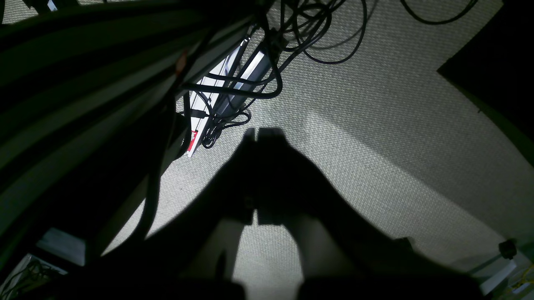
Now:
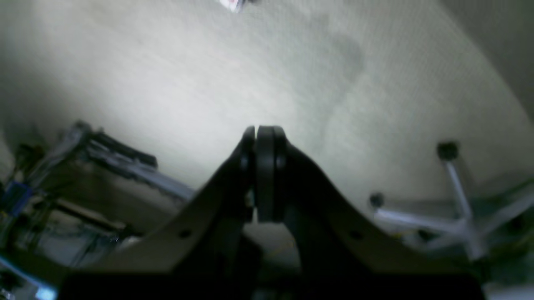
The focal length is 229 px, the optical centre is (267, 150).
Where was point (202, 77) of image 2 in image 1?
out of view
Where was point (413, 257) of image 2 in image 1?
on the gripper
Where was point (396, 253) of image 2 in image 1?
on the gripper
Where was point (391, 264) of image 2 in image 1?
on the gripper
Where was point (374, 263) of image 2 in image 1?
on the gripper
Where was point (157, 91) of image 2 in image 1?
out of view
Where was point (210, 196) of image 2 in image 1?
on the gripper
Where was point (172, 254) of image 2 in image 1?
on the gripper
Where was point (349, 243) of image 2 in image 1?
on the gripper
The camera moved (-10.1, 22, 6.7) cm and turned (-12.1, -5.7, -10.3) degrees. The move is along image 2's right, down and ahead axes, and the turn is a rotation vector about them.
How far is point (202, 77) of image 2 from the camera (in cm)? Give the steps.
In image 1: out of view, so can't triangulate
Estimated depth ≈ 24.6 cm
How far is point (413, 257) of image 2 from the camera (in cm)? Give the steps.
In image 1: it moves with the camera, so can't triangulate
Estimated depth ≈ 5.2 cm
